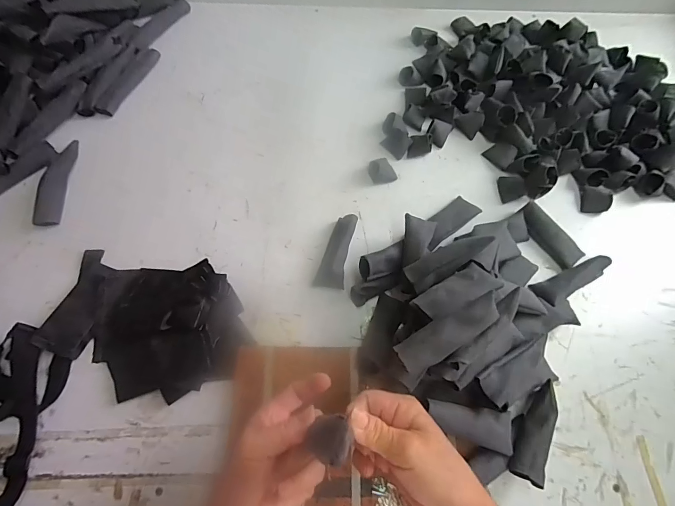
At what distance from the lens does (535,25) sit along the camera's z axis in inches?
27.21

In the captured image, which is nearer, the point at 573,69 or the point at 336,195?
the point at 336,195

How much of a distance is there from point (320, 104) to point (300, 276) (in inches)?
12.17

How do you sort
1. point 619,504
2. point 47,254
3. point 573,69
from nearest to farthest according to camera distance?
point 619,504 → point 47,254 → point 573,69

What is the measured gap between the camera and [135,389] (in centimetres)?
41.4

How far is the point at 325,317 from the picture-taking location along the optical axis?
0.46 m

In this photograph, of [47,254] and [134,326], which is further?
[47,254]

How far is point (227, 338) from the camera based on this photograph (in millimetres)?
437

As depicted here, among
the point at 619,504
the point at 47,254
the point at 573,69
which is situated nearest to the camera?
the point at 619,504

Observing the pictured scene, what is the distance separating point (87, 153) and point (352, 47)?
0.49 meters

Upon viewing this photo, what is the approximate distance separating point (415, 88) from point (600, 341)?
48.3cm

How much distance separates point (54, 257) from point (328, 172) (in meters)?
0.40

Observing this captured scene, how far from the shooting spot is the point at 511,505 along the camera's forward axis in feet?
1.27

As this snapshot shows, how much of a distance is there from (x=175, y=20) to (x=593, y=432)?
93.8 cm

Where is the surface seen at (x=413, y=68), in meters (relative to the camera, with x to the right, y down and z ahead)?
(0.132, -0.320, 0.621)

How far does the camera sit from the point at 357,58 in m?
0.65

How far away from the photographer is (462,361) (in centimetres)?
34.0

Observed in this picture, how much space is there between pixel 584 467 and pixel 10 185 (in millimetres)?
836

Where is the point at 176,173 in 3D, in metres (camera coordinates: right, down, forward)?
(-0.243, -0.120, 0.541)

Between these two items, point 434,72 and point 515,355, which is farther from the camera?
point 434,72

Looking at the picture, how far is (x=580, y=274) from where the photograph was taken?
476 mm

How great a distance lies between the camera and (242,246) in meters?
0.50

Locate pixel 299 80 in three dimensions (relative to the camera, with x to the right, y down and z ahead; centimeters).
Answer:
(-6.7, -30.3, 62.9)
